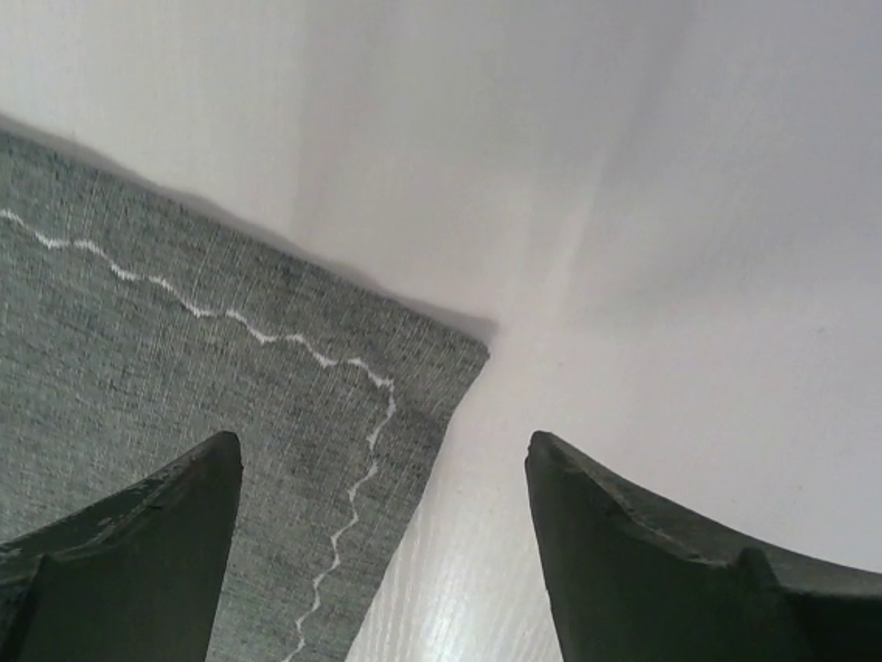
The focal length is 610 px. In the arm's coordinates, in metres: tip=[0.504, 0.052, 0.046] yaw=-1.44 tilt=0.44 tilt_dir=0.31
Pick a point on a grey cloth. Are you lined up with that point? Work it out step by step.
Grey cloth: pixel (86, 327)
Where the gripper would land: (392, 380)
Error right in the image ≈ -0.091 m
Error up in the image ≈ 0.014 m
Image right, in the arm's axes = (cos(yaw), sin(yaw)) = (cos(-1.44), sin(-1.44)) = (0.130, -0.991)
Image up, in the arm's axes = (-sin(yaw), cos(yaw)) = (0.991, 0.130)
Move = error right × image right + error up × image up = -0.091 × (0.130, -0.991) + 0.014 × (0.991, 0.130) = (0.002, 0.092) m
Goal = tip + move = (0.504, 0.052) + (0.002, 0.092) = (0.506, 0.144) m
Distance to move = √(0.002² + 0.092²) = 0.092 m
Lined up (within 0.02 m)? 0.092 ≥ 0.02, so no
